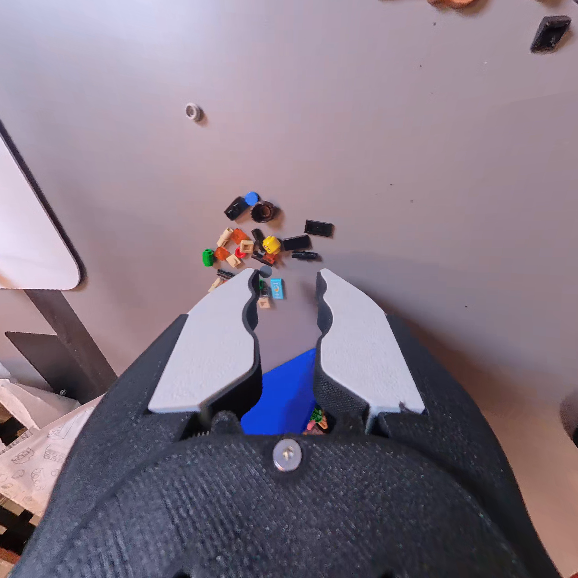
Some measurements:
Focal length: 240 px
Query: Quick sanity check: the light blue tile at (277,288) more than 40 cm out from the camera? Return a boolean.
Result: false
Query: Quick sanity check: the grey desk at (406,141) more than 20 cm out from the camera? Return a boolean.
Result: false
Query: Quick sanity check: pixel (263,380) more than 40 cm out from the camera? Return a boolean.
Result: false
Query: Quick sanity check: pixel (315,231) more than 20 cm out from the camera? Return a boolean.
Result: false
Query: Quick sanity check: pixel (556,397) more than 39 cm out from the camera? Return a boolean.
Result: false
